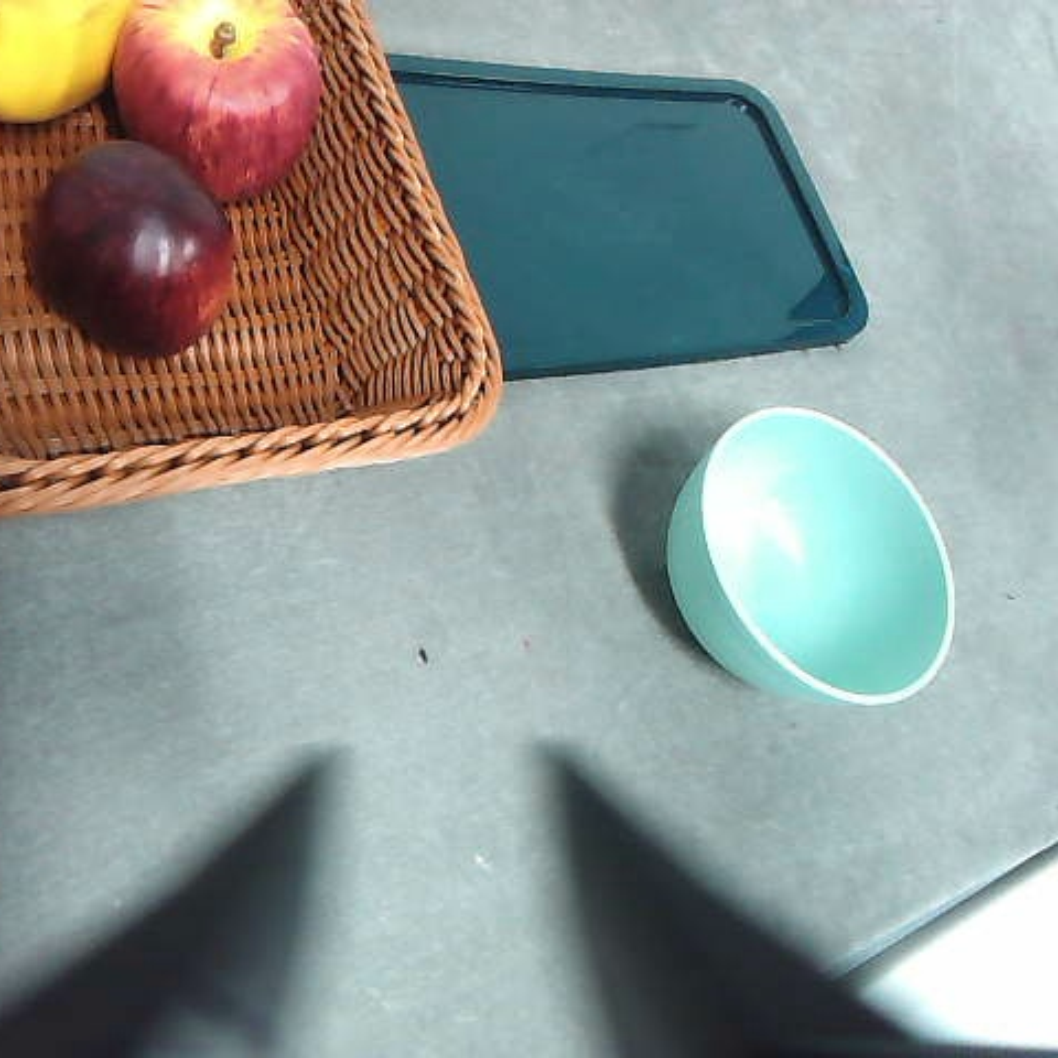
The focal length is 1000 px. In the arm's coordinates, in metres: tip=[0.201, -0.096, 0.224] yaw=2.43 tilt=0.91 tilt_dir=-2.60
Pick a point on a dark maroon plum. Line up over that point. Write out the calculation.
Dark maroon plum: at (133, 245)
Going straight down, the gripper lands at: (190, 946)
Gap right in the picture ≈ -0.049 m
Gap up in the picture ≈ 0.184 m
Picture right, in the arm's axes = (cos(yaw), sin(yaw)) = (cos(2.43), sin(2.43)) = (-0.757, 0.653)
Picture up, in the arm's axes = (-sin(yaw), cos(yaw)) = (-0.653, -0.757)
Move = gap right × picture right + gap up × picture up = -0.049 × (-0.757, 0.653) + 0.184 × (-0.653, -0.757) = (-0.083, -0.171) m
New position = tip + move = (0.201, -0.096) + (-0.083, -0.171) = (0.118, -0.267) m
Length of the move = √((-0.083)² + (-0.171)²) = 0.190 m
Lined up before the move (within 0.02 m)? 0.190 ≥ 0.02, so no
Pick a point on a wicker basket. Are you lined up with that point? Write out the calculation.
Wicker basket: at (384, 422)
Going straight down, the gripper lands at: (190, 946)
Gap right in the picture ≈ 0.033 m
Gap up in the picture ≈ 0.146 m
Picture right, in the arm's axes = (cos(yaw), sin(yaw)) = (cos(2.43), sin(2.43)) = (-0.757, 0.653)
Picture up, in the arm's axes = (-sin(yaw), cos(yaw)) = (-0.653, -0.757)
Move = gap right × picture right + gap up × picture up = 0.033 × (-0.757, 0.653) + 0.146 × (-0.653, -0.757) = (-0.120, -0.089) m
New position = tip + move = (0.201, -0.096) + (-0.120, -0.089) = (0.081, -0.185) m
Length of the move = √((-0.120)² + (-0.089)²) = 0.149 m
Lined up (within 0.02 m)? 0.149 ≥ 0.02, so no
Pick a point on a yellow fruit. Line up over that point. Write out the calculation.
Yellow fruit: at (18, 54)
Going straight down, the gripper lands at: (190, 946)
Gap right in the picture ≈ -0.091 m
Gap up in the picture ≈ 0.239 m
Picture right, in the arm's axes = (cos(yaw), sin(yaw)) = (cos(2.43), sin(2.43)) = (-0.757, 0.653)
Picture up, in the arm's axes = (-sin(yaw), cos(yaw)) = (-0.653, -0.757)
Move = gap right × picture right + gap up × picture up = -0.091 × (-0.757, 0.653) + 0.239 × (-0.653, -0.757) = (-0.087, -0.240) m
New position = tip + move = (0.201, -0.096) + (-0.087, -0.240) = (0.114, -0.336) m
Length of the move = √((-0.087)² + (-0.240)²) = 0.255 m
Lined up before the move (within 0.02 m)? 0.255 ≥ 0.02, so no
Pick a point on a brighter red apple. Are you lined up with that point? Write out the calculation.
Brighter red apple: at (221, 91)
Going straight down, the gripper lands at: (190, 946)
Gap right in the picture ≈ -0.031 m (as if seen from straight overhead; perspective puts the point's pixel right of the landing spot)
Gap up in the picture ≈ 0.245 m
Picture right, in the arm's axes = (cos(yaw), sin(yaw)) = (cos(2.43), sin(2.43)) = (-0.757, 0.653)
Picture up, in the arm's axes = (-sin(yaw), cos(yaw)) = (-0.653, -0.757)
Move = gap right × picture right + gap up × picture up = -0.031 × (-0.757, 0.653) + 0.245 × (-0.653, -0.757) = (-0.137, -0.206) m
New position = tip + move = (0.201, -0.096) + (-0.137, -0.206) = (0.064, -0.302) m
Length of the move = √((-0.137)² + (-0.206)²) = 0.247 m
Lined up (within 0.02 m)? 0.247 ≥ 0.02, so no
